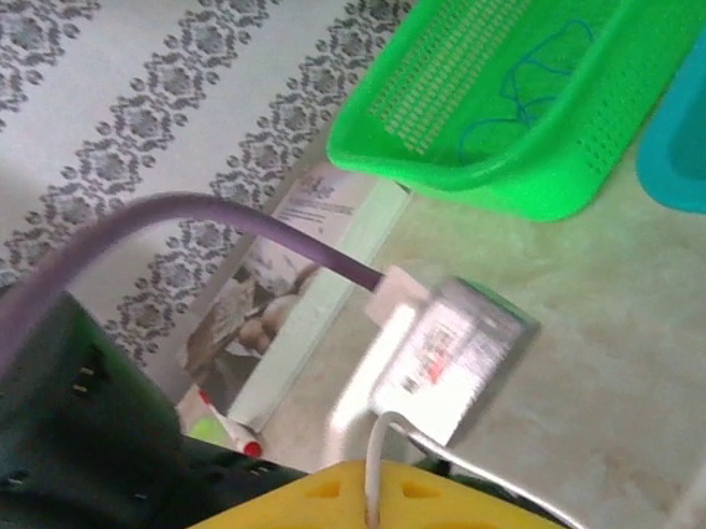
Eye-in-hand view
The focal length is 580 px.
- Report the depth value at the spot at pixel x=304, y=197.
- roughly 63.0cm
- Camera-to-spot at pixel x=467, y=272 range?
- roughly 43.9cm
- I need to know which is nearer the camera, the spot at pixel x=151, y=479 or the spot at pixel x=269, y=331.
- the spot at pixel x=151, y=479
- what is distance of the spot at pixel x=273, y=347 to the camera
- roughly 50.5cm
